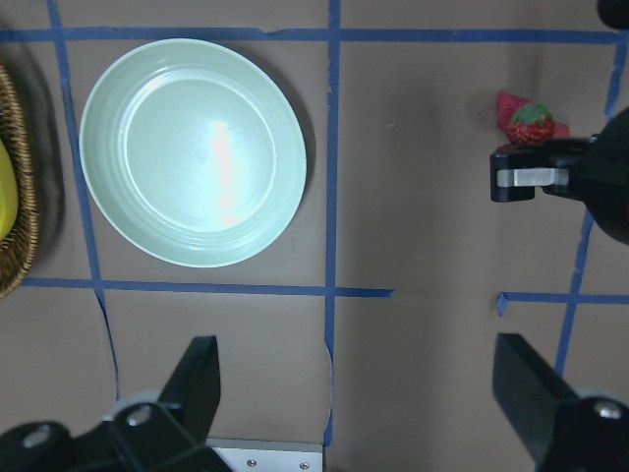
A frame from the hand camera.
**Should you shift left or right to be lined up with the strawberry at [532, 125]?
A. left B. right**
B.

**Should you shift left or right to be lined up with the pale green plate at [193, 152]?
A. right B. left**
B.

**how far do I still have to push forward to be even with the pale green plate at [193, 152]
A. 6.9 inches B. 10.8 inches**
B.

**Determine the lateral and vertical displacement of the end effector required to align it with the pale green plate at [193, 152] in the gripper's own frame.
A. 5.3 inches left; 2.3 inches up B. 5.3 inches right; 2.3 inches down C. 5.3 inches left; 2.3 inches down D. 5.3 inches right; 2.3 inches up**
A.

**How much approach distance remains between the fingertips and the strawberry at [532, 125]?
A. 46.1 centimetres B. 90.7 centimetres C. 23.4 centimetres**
C.

